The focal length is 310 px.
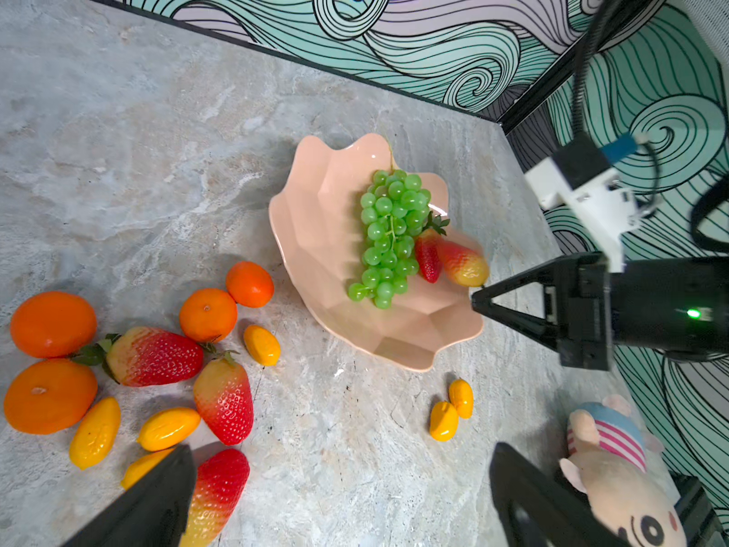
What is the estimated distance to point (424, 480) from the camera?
11.87 inches

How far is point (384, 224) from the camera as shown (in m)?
0.35

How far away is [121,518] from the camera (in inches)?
2.38

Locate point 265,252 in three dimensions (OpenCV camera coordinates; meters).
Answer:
(-0.103, -0.020, 0.310)

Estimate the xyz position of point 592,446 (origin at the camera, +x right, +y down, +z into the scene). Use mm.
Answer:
(264, 189, 373)

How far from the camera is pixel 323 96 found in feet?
1.50

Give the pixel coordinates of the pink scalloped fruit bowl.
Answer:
(319, 237)

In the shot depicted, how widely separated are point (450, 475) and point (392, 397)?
9.5 cm

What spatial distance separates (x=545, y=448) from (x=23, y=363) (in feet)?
1.73

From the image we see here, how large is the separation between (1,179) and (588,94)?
2.912 ft

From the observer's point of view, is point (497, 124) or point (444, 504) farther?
point (497, 124)

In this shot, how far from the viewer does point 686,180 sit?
1.817 ft

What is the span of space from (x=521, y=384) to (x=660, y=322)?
0.25 m

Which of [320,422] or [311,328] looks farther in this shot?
[311,328]

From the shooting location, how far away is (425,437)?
32.0 centimetres

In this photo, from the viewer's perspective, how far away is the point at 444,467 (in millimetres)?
318

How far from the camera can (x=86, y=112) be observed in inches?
10.75

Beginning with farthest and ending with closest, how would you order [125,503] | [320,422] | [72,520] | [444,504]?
[444,504]
[320,422]
[72,520]
[125,503]
